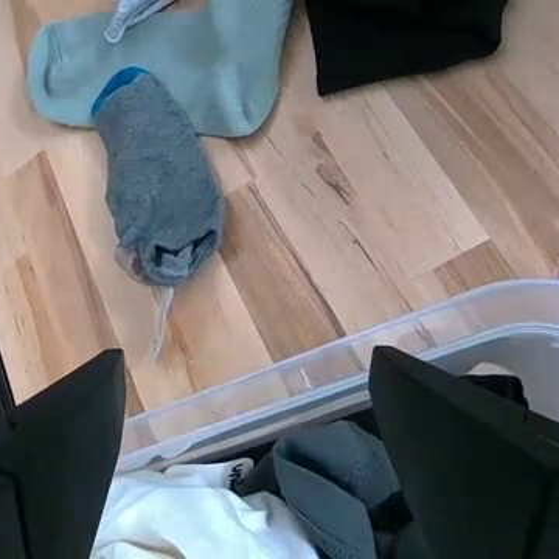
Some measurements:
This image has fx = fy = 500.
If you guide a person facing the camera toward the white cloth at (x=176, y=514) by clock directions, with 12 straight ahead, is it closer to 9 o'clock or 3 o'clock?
3 o'clock
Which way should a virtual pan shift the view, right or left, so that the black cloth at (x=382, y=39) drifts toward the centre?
right
